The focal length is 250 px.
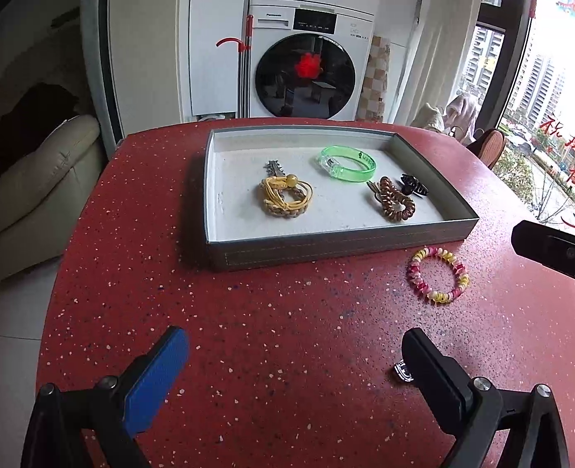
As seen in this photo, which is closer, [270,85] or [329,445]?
[329,445]

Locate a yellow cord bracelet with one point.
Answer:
(287, 198)

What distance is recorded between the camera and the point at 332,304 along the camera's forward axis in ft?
0.624

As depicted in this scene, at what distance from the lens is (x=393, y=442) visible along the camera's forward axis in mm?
115

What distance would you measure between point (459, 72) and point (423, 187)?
104.3 centimetres

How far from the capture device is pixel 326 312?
18.5 cm

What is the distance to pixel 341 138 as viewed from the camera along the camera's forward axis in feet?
1.198

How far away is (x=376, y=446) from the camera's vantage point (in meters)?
0.114

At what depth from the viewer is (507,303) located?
19.8 cm

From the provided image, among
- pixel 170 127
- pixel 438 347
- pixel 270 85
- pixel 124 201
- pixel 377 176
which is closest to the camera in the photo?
pixel 438 347

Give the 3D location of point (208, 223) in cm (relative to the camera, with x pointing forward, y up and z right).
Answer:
(19.8, 0.9, -6.3)

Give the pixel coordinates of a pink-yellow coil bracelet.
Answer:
[439, 275]

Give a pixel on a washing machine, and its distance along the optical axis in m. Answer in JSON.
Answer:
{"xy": [312, 59], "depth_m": 1.005}

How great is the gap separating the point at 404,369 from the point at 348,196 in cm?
19.2

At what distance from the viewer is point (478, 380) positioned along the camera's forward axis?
58 millimetres

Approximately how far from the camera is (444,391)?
61mm

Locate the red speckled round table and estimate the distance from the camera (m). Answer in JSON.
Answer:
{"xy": [250, 386], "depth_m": 0.142}

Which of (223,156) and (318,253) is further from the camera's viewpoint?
(223,156)

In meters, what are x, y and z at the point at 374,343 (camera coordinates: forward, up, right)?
(0.168, -0.080, 0.064)

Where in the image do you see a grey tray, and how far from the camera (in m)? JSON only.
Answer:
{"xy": [333, 249], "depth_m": 0.211}

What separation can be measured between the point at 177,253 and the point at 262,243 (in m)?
0.087

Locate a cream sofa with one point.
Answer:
(23, 187)

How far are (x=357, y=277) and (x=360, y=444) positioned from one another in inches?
5.30
